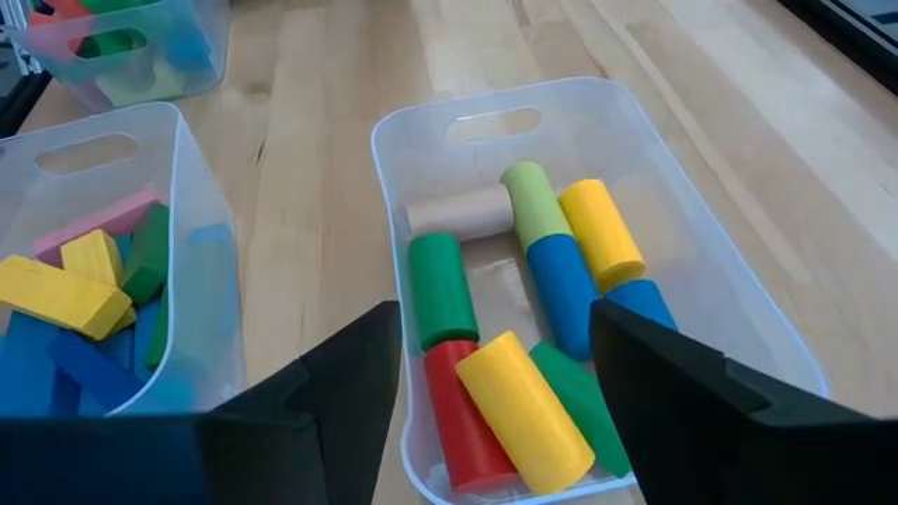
Prompt: Is the green bar block at (571, 380) to the gripper's left or to its right?
Response: right

Prompt: In this image, how far are the gripper's fingertips from the blue block at (563, 279)? Report lengths in m. Roughly is fine.
Response: The gap is 0.13 m.

Prompt: Homework: given the wrist camera view, must the robot's hand move up or down to point directly at the yellow bar block at (528, 420)?
Response: The gripper should go down.

Prompt: From where this photo was taken, how far away is the yellow bar block at (528, 420)? Report lengths in m. Roughly is fine.
Response: About 0.18 m from the camera.

Prompt: I need to center on the yellow bar block at (528, 420). Shift left or right?
Response: Right for the yellow bar block at (528, 420).

Prompt: Along the gripper's forward direction, how far do the fingertips have left to the green bar block at (571, 380)? Report lengths in m. Roughly is fine.
Response: 0.07 m ahead.

Prompt: how much up/down does the arm need to go, in the tool frame, to face the green bar block at (571, 380) straight on
Report lengths in m. Roughly is fine.
Response: A correction of 0.07 m down.

